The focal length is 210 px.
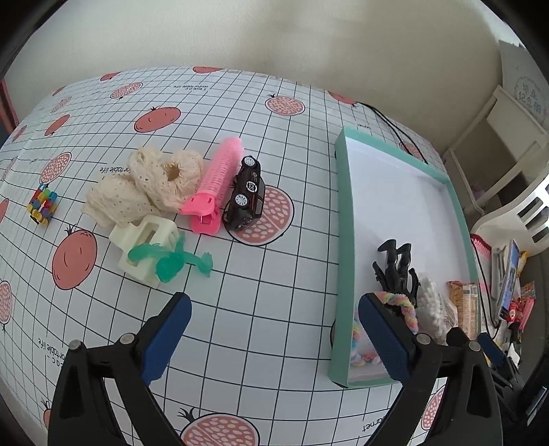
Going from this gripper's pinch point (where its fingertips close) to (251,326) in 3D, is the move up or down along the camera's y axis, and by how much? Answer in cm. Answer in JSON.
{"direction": "down", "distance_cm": 4.3}

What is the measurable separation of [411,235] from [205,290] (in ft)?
0.937

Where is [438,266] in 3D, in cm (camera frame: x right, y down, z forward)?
(25.9, 4.2, 25.6)

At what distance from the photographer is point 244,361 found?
164 millimetres

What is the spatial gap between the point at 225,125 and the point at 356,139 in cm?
22.0

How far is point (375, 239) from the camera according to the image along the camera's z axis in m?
0.246

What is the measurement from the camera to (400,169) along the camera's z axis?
333mm

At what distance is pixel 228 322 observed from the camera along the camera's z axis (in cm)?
17.6

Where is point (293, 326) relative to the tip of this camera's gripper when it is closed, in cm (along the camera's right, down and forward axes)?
(2.0, 4.7, 5.7)

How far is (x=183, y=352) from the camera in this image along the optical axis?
15.6cm

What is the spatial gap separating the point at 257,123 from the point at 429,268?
0.349 meters

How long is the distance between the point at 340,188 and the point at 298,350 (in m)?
0.200

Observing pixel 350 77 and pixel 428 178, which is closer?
pixel 428 178

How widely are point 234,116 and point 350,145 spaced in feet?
0.661

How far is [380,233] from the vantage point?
0.829 feet

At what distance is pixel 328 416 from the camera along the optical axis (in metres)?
0.152

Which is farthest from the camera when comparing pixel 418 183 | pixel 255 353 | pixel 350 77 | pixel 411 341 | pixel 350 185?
pixel 350 77

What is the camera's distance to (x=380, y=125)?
1.331 ft

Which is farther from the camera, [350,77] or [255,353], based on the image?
[350,77]

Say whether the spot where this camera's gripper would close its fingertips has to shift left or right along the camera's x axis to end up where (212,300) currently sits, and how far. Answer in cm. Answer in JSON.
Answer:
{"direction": "left", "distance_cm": 5.5}

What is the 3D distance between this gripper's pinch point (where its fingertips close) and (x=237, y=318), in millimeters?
69

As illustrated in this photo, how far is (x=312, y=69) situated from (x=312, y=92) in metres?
0.149

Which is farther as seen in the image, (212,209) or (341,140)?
(341,140)

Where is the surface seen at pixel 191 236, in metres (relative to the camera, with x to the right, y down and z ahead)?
(-0.084, -0.003, 0.206)

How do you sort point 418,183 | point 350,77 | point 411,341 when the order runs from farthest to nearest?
1. point 350,77
2. point 418,183
3. point 411,341

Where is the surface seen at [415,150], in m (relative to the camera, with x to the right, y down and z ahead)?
(0.351, -0.220, 0.401)

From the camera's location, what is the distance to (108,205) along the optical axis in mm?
170
